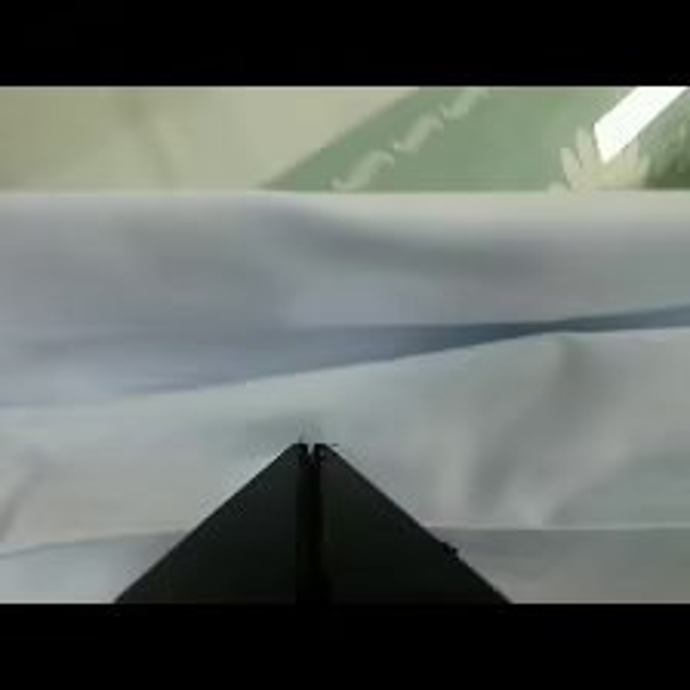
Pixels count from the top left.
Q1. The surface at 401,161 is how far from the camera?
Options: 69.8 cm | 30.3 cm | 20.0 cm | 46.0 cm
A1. 30.3 cm

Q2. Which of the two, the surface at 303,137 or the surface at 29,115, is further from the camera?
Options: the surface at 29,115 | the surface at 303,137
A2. the surface at 303,137

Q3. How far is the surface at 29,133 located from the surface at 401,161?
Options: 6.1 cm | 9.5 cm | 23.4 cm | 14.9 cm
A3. 14.9 cm

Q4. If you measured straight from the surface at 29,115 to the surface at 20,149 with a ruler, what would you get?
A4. 1.0 cm

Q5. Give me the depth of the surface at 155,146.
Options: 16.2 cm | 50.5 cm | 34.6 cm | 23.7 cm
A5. 23.7 cm

